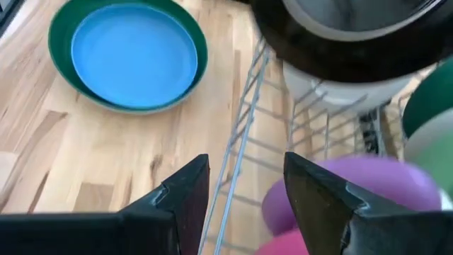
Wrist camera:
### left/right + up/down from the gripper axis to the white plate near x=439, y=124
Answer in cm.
right: 31.3 centimetres, then down: 6.1 centimetres

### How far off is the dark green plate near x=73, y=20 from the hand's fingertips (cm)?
42.8 centimetres

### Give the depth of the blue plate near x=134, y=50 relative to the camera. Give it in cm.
41.2 centimetres

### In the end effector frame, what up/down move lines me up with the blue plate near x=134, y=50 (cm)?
up: 4.1 centimetres

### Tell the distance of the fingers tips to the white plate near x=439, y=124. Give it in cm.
39.4 centimetres

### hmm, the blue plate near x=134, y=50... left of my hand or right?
left

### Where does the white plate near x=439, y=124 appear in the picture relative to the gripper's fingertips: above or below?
above

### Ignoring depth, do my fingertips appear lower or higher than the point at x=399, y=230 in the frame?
higher

